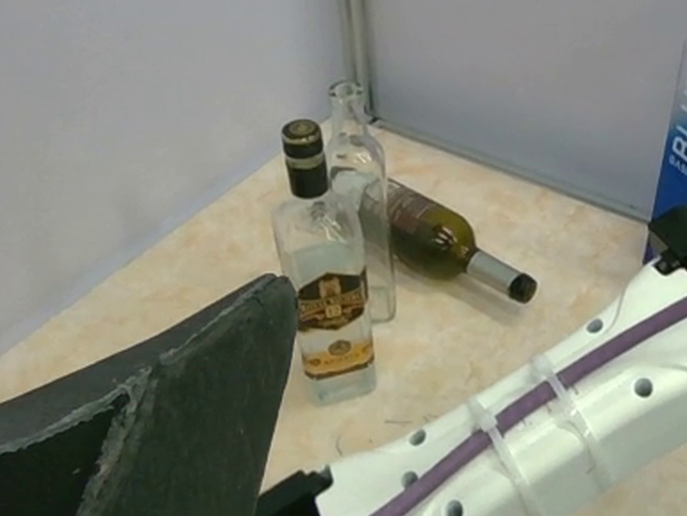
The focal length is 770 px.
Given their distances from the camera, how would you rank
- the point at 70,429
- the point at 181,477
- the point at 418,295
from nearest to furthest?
1. the point at 70,429
2. the point at 181,477
3. the point at 418,295

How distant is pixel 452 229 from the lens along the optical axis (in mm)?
800

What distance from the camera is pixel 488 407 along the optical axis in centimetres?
31.4

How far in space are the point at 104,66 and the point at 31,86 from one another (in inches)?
2.95

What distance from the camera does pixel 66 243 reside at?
0.865m

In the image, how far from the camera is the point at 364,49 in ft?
3.562

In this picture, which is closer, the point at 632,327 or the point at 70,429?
the point at 70,429

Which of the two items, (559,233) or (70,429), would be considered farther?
(559,233)

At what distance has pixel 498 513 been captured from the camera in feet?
0.980

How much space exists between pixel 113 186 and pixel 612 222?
554mm

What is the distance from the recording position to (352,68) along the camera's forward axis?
1.110m

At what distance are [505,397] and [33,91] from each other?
60.7 cm

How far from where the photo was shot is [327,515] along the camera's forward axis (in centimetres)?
31.5

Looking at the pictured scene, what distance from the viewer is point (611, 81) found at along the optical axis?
2.830 ft

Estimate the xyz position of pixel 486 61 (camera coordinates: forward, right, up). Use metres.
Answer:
(0.969, 0.183, 0.253)

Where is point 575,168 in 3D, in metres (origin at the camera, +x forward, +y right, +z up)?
(0.974, 0.303, 0.116)

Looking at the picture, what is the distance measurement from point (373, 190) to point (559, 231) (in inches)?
11.35

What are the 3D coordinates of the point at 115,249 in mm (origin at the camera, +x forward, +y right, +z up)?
(917, -241, 12)

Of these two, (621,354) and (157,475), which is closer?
(157,475)

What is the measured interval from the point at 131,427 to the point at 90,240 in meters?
0.829

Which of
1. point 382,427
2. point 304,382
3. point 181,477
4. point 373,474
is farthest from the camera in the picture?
point 304,382

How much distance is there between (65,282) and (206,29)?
1.009 feet

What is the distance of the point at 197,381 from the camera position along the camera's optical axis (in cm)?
11.0
